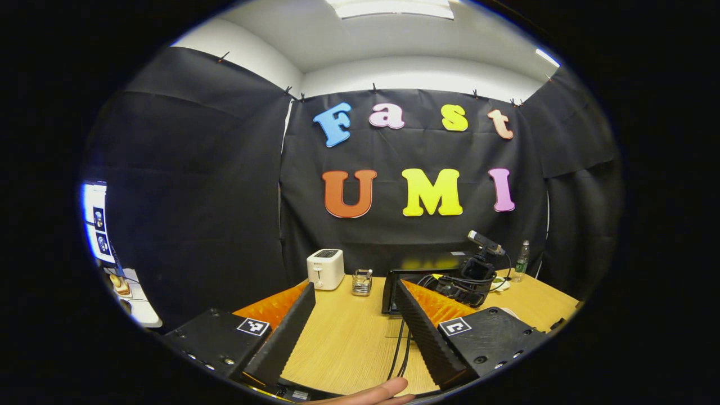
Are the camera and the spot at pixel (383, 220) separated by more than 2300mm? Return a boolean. False
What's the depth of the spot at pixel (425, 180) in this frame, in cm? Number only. 92.2
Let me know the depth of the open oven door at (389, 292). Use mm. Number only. 461
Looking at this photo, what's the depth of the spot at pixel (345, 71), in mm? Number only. 1385
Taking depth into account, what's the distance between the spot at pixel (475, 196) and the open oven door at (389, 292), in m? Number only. 0.768
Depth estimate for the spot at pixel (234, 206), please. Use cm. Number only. 73.1
